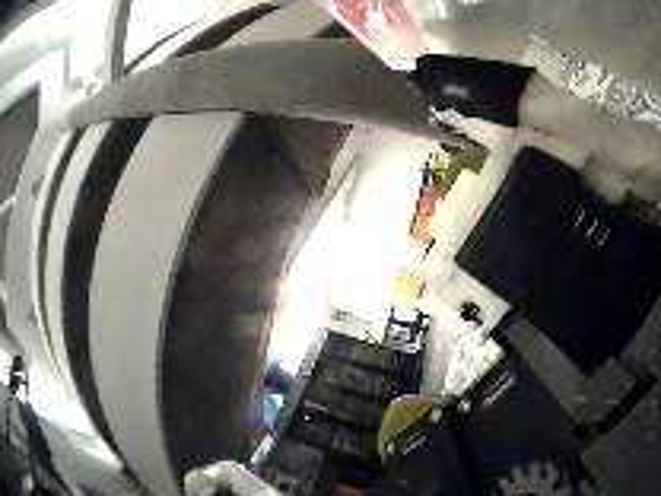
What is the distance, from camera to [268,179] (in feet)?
7.76

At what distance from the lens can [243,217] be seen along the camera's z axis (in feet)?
7.27

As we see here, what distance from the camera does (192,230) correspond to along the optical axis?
172.5 cm

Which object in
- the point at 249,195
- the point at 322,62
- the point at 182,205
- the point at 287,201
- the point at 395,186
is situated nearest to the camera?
the point at 322,62

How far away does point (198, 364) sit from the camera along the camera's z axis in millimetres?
2100

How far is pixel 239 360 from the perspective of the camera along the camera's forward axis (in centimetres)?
277.0

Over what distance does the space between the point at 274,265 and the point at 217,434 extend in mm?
2335

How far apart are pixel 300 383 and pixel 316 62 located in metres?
3.90

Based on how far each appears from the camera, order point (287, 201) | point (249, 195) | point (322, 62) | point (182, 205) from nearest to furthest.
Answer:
point (322, 62)
point (182, 205)
point (249, 195)
point (287, 201)

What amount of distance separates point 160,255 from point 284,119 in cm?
159.2

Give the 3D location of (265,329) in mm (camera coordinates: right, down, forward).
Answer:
(-909, 1091, 3208)

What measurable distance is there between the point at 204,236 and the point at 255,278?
949 mm

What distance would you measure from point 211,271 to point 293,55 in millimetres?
1801

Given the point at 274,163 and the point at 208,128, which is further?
the point at 274,163

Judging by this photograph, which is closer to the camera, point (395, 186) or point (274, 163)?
point (274, 163)

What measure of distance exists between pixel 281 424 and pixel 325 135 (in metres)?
4.09

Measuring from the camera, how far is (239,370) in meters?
2.81

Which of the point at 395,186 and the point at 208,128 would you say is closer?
the point at 208,128

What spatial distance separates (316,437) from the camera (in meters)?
3.09

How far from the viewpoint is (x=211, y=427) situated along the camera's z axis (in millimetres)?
2379

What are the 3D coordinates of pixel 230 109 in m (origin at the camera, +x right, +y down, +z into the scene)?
(-0.878, -1.136, 1.814)

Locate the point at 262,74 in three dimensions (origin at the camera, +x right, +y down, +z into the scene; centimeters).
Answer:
(-54.6, -123.8, 151.2)

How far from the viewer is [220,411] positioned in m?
2.54
